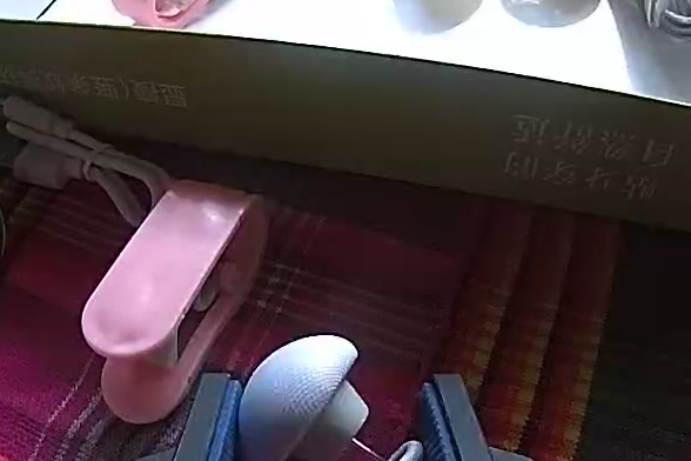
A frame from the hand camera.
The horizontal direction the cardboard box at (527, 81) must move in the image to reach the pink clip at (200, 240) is left.
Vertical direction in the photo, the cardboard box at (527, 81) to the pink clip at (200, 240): down.
